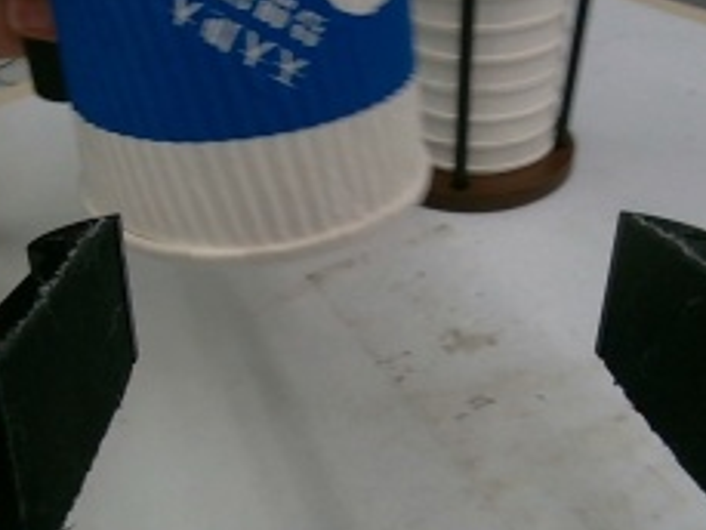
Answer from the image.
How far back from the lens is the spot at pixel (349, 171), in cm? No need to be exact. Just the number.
12
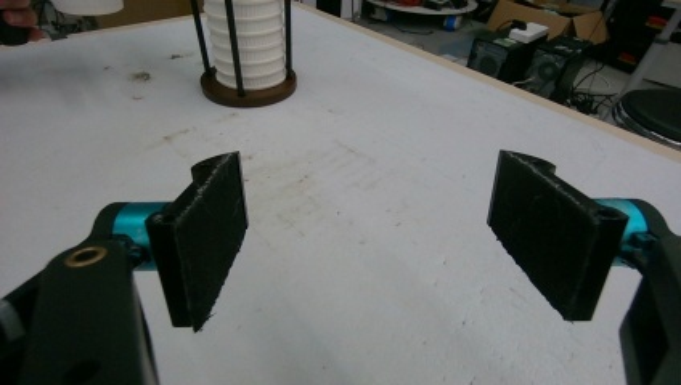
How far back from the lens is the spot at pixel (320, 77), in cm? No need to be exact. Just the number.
43
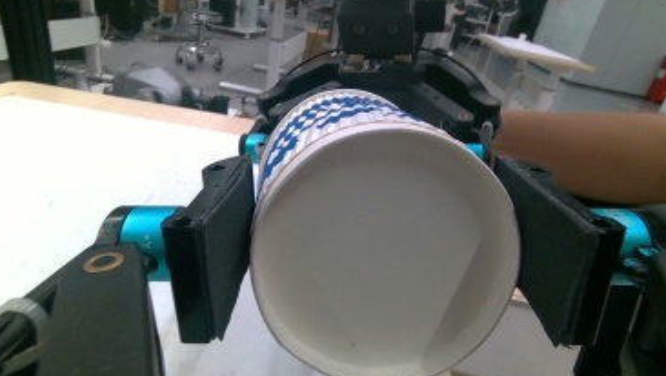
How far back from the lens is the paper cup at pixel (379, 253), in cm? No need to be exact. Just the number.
8
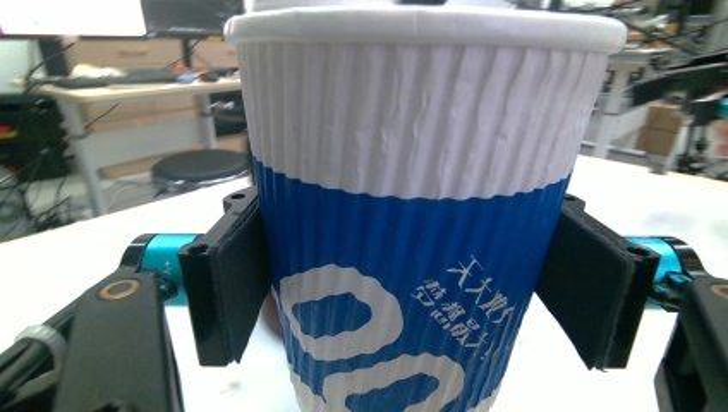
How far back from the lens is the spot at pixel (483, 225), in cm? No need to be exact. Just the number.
6
